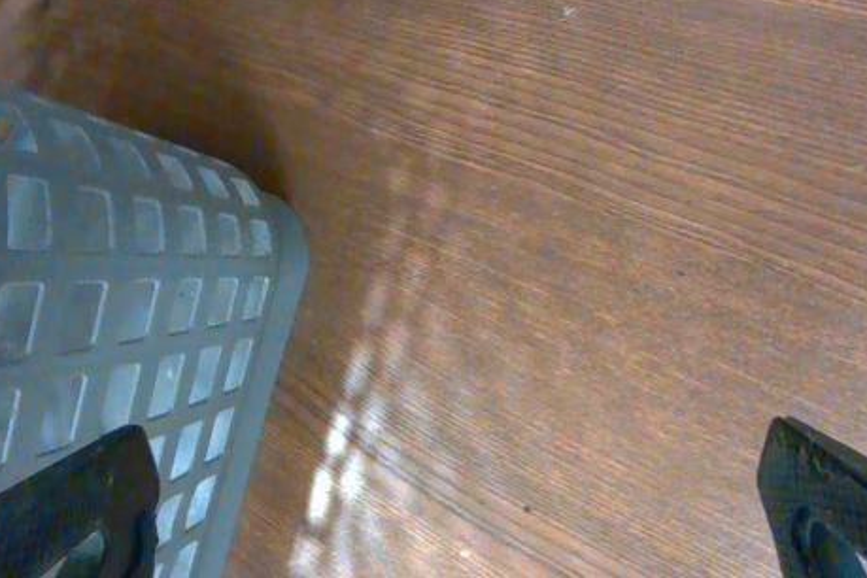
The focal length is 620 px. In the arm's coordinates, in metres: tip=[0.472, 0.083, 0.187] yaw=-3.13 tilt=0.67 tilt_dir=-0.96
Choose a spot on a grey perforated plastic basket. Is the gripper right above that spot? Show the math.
Grey perforated plastic basket: pixel (80, 257)
Going straight down, the gripper lands at: (639, 350)
Offset right in the image ≈ -0.154 m
Offset up in the image ≈ 0.036 m
Image right, in the arm's axes = (cos(yaw), sin(yaw)) = (cos(-3.13), sin(-3.13)) = (-1.000, -0.012)
Image up, in the arm's axes = (-sin(yaw), cos(yaw)) = (0.012, -1.000)
Move = offset right × image right + offset up × image up = -0.154 × (-1.000, -0.012) + 0.036 × (0.012, -1.000) = (0.154, -0.034) m
New position = tip + move = (0.472, 0.083) + (0.154, -0.034) = (0.626, 0.049) m
Length of the move = √(0.154² + (-0.034)²) = 0.158 m
Lined up (within 0.02 m)? 0.158 ≥ 0.02, so no
